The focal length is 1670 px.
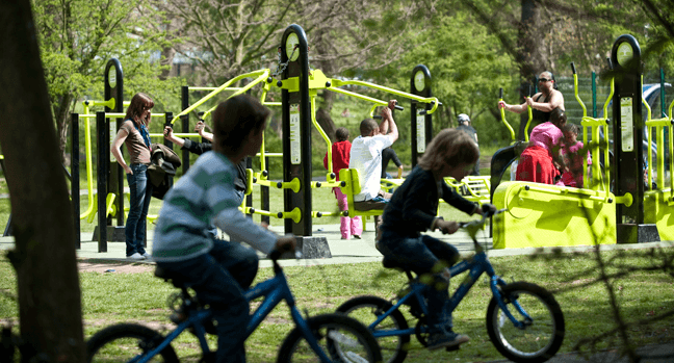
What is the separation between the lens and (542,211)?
19.0m

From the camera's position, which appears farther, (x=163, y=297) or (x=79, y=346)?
(x=163, y=297)

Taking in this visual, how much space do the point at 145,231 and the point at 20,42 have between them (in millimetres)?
13105

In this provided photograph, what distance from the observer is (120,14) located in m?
42.6

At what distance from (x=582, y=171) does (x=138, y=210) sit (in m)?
12.6

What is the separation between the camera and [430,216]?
8.51 metres

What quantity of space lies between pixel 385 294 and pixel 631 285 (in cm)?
228

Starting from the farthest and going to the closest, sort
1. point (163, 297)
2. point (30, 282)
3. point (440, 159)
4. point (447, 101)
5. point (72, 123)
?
1. point (447, 101)
2. point (72, 123)
3. point (163, 297)
4. point (440, 159)
5. point (30, 282)

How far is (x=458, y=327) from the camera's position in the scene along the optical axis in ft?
36.7

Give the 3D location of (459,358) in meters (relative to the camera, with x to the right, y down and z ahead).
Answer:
(0.69, 1.00, 9.40)

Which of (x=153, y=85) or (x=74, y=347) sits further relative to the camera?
(x=153, y=85)

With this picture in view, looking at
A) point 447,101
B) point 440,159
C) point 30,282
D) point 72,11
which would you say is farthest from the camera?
point 447,101

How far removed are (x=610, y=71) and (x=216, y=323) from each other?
2246mm

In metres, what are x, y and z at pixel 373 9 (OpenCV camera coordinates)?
(0.93, -4.30, 41.75)

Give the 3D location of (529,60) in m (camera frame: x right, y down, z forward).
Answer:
(0.79, -0.49, 6.78)

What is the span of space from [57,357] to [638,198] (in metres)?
14.4

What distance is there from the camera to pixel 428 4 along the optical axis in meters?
6.78

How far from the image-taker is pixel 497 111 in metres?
70.6

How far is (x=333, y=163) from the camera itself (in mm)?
24016

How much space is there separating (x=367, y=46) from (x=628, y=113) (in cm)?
3343

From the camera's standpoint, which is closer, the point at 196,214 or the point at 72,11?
the point at 196,214

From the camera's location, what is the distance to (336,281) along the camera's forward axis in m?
15.0

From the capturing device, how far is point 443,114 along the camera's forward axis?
72000 millimetres
